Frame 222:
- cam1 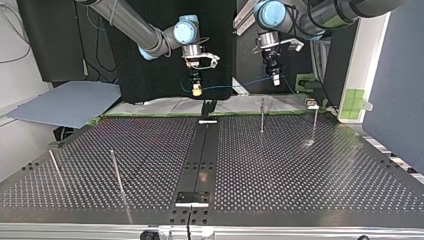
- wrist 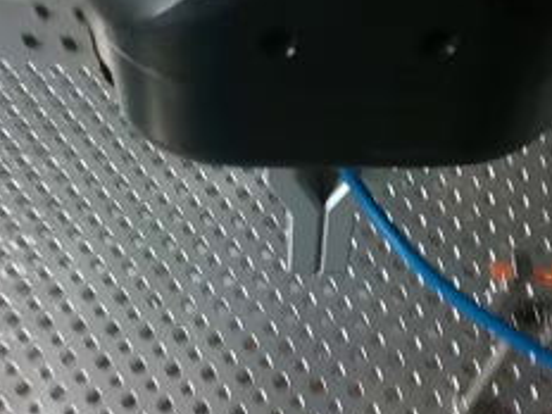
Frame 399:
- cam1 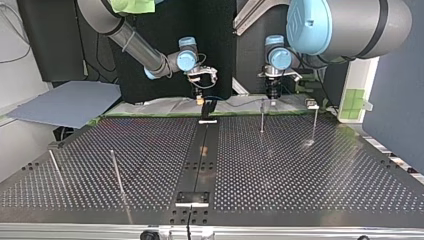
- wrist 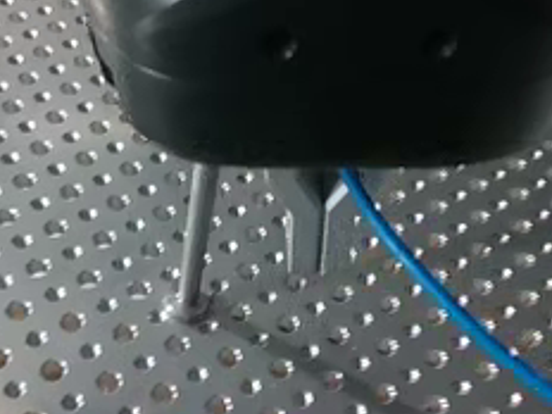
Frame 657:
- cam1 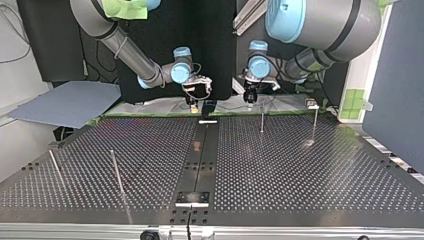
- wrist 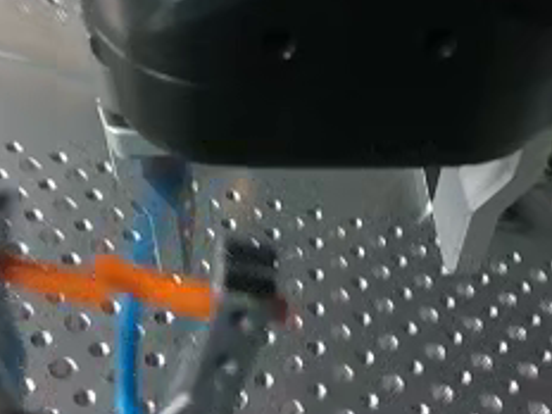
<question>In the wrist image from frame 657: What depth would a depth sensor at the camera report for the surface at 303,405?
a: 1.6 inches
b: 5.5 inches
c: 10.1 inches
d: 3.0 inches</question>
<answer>c</answer>
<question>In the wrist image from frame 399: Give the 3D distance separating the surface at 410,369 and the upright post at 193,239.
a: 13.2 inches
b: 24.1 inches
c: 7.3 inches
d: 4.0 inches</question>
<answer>d</answer>
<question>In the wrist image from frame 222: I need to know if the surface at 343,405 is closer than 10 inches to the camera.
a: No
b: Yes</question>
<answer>a</answer>
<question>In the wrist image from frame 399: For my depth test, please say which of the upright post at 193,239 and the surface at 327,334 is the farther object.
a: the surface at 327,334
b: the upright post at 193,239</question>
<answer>a</answer>
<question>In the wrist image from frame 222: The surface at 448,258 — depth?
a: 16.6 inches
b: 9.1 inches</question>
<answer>a</answer>
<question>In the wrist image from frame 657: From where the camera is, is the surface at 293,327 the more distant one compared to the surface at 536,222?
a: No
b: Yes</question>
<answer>a</answer>
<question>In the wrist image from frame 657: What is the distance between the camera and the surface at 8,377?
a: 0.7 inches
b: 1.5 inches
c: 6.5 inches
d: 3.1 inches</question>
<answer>d</answer>
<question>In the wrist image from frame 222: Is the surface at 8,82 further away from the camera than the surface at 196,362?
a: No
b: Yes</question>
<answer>b</answer>
